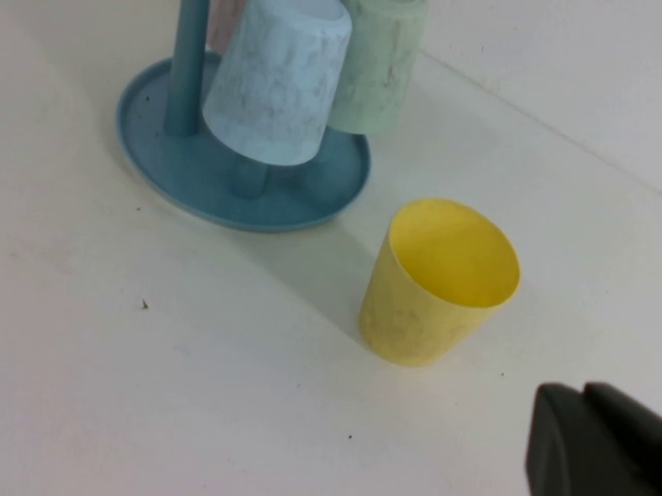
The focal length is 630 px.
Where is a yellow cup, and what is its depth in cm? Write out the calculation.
Pixel: (447, 268)
Edges: (367, 340), (488, 220)
Size in the image = sqrt((488 - 367)**2 + (340 - 220)**2) = 170 px
True size ~ 10.3 cm
Distance from the camera = focal length * true size / size in the image = 630 * 10.3 / 170 = 38.2 cm
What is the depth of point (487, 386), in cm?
40.1
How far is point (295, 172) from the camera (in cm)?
47.0
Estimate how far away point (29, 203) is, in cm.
38.7
